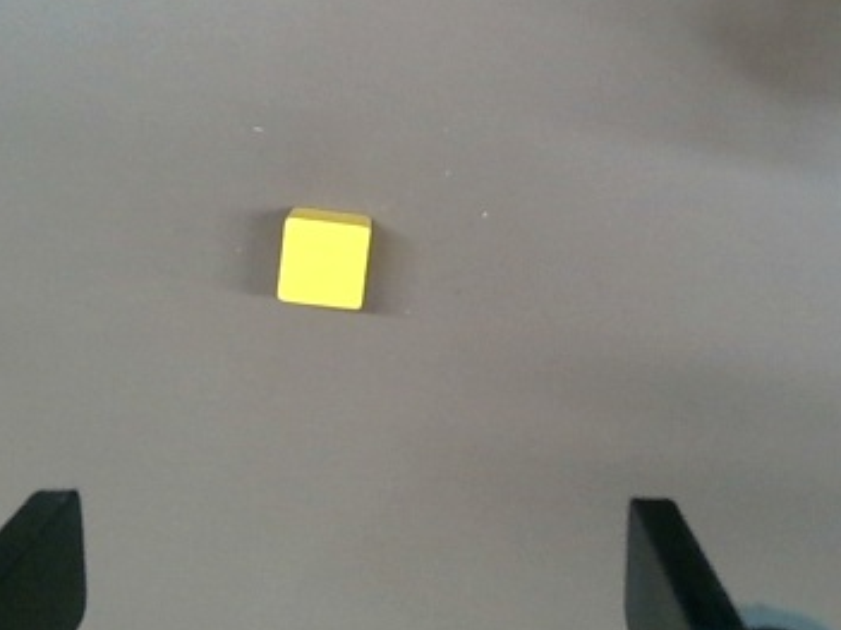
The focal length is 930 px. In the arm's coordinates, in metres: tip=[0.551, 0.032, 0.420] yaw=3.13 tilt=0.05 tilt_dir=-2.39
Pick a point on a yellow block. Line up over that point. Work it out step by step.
Yellow block: pixel (327, 245)
Where the gripper would land: (376, 225)
Gap right in the image ≈ -0.027 m
Gap up in the image ≈ -0.004 m
Image right, in the arm's axes = (cos(yaw), sin(yaw)) = (cos(3.13), sin(3.13)) = (-1.000, 0.012)
Image up, in the arm's axes = (-sin(yaw), cos(yaw)) = (-0.012, -1.000)
Move = gap right × image right + gap up × image up = -0.027 × (-1.000, 0.012) + (-0.004) × (-0.012, -1.000) = (0.027, 0.004) m
Goal = tip + move = (0.551, 0.032) + (0.027, 0.004) = (0.578, 0.036) m
Distance to move = √(0.027² + 0.004²) = 0.027 m
Lined up before moving (within 0.02 m)? 0.027 ≥ 0.02, so no
